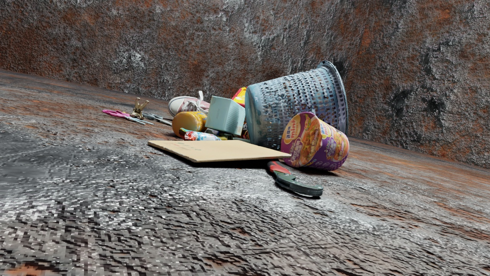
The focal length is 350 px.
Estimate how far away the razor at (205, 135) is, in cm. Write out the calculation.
Edges: (180, 134), (232, 136)
Real size parallel to the image plane: about 11.1 cm
Apparent size = sqrt((232 - 180)^2 + (136 - 134)^2) = 52 px
Depth = focal length * real size / apparent size = 350 * 11.1 / 52 = 74.7 cm
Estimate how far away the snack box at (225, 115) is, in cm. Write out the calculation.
Edges: (208, 111), (244, 120)
Real size parallel to the image plane: about 9.2 cm
Apparent size = sqrt((244 - 208)^2 + (120 - 111)^2) = 37 px
Depth = focal length * real size / apparent size = 350 * 9.2 / 37 = 87.0 cm
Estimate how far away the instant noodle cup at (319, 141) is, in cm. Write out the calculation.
Edges: (280, 142), (349, 142)
Real size parallel to the image plane: about 13.4 cm
Apparent size = 349 - 280 = 69 px
Depth = focal length * real size / apparent size = 350 * 13.4 / 69 = 68.0 cm
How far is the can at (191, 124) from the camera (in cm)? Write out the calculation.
Edges: (172, 127), (206, 127)
Real size parallel to the image plane: about 8.0 cm
Apparent size = 206 - 172 = 34 px
Depth = focal length * real size / apparent size = 350 * 8.0 / 34 = 82.4 cm
